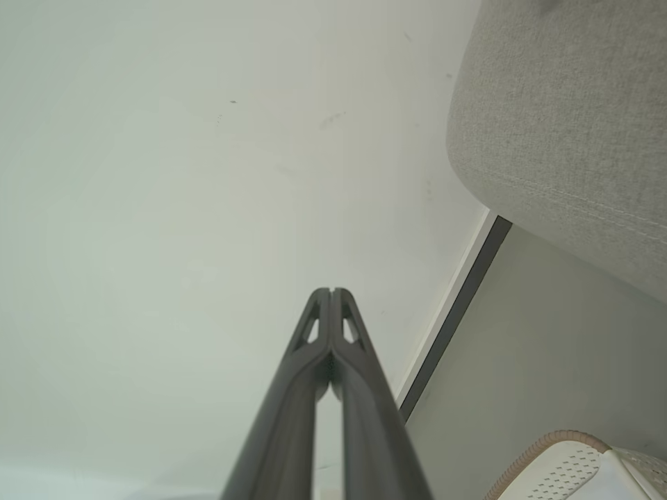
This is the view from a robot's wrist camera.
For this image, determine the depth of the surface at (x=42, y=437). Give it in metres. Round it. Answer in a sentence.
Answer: From where the picture was taken, the surface at (x=42, y=437) is about 0.78 m away.
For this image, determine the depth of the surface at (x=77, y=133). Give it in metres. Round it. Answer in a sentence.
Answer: From where the picture was taken, the surface at (x=77, y=133) is about 0.58 m away.
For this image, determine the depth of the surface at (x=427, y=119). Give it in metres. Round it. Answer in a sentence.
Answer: From where the picture was taken, the surface at (x=427, y=119) is about 0.64 m away.
